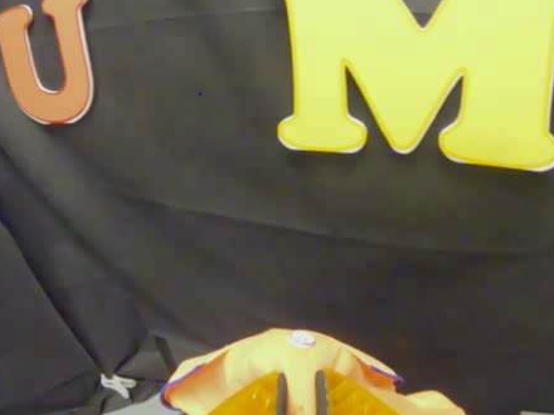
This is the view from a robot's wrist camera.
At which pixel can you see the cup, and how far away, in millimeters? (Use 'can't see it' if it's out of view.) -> can't see it
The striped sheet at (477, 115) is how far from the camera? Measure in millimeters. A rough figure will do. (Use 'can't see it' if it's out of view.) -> can't see it
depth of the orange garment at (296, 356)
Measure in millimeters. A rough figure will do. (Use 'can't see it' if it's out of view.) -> Maybe 150 mm.
